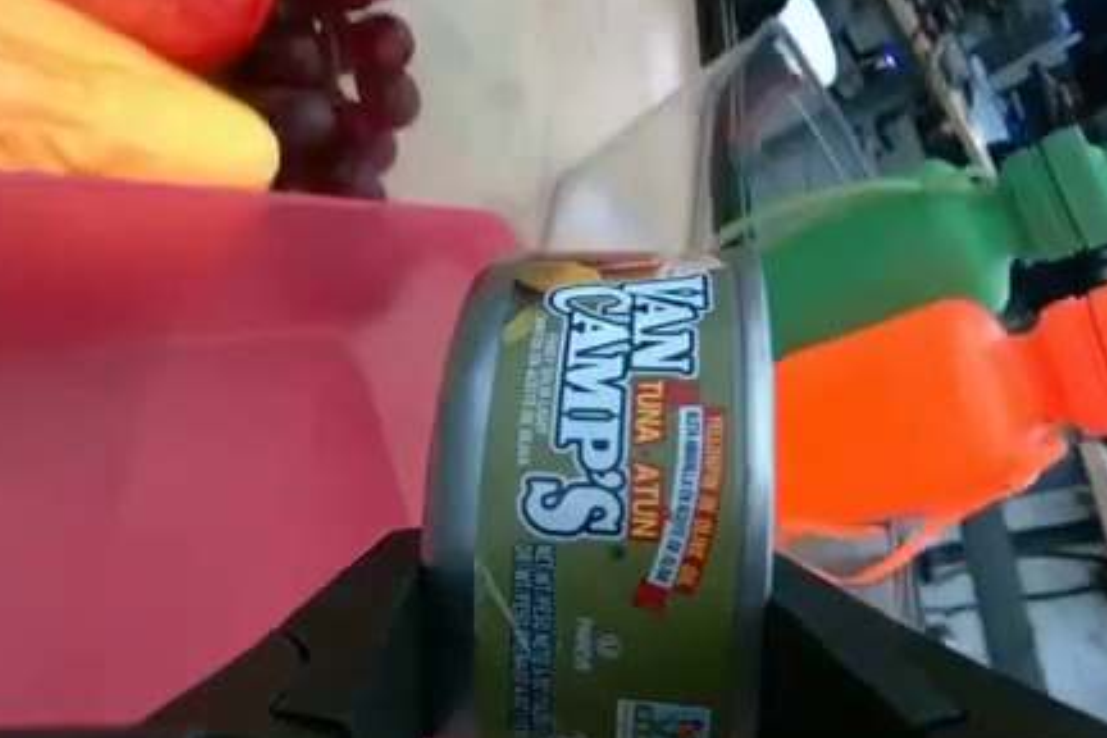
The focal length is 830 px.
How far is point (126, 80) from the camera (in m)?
0.159
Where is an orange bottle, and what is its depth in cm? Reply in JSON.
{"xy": [931, 403], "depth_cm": 27.9}
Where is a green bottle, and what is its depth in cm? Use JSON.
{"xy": [916, 244], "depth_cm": 32.6}
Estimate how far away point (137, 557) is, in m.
0.186
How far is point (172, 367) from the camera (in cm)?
20.3
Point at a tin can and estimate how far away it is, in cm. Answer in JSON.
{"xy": [595, 524], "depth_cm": 8.4}
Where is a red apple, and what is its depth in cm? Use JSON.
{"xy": [185, 1], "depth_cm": 17.9}
